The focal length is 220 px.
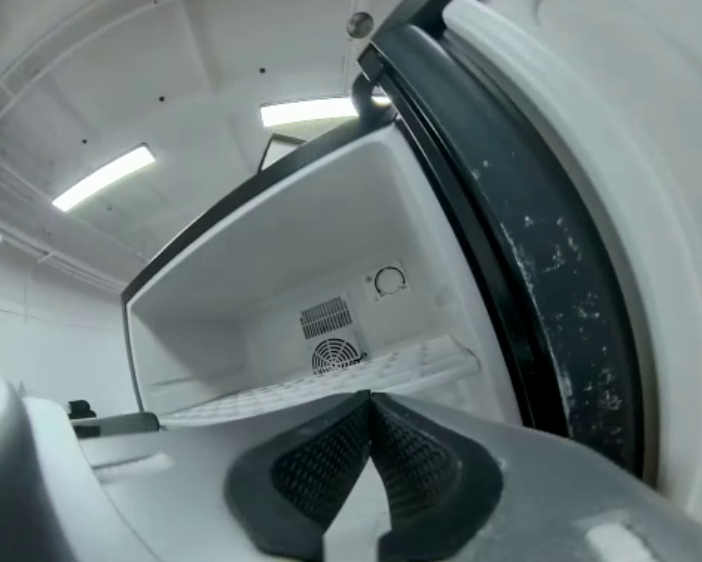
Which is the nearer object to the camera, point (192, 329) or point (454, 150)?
point (454, 150)

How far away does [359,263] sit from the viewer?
32.8 centimetres

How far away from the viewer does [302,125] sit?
7.868 ft

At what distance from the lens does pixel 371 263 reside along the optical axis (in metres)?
0.33

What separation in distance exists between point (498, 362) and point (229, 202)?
21.3 centimetres

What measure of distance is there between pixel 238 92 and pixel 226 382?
8.822 ft

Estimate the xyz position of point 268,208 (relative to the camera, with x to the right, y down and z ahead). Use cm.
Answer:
(-6.4, -5.6, 16.7)

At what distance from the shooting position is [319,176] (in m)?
0.15

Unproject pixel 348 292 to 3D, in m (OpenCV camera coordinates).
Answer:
(-0.004, 0.017, 0.340)

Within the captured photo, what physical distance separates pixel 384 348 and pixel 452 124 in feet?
0.96

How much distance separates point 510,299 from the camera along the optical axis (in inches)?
2.42

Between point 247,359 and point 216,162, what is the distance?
3087 millimetres

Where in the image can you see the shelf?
[324, 387]

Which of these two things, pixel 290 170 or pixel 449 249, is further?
pixel 290 170

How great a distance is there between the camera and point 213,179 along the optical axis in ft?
8.93

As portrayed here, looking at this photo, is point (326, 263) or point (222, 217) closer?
point (222, 217)

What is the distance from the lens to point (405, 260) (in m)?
0.31

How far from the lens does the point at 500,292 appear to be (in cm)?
6.5
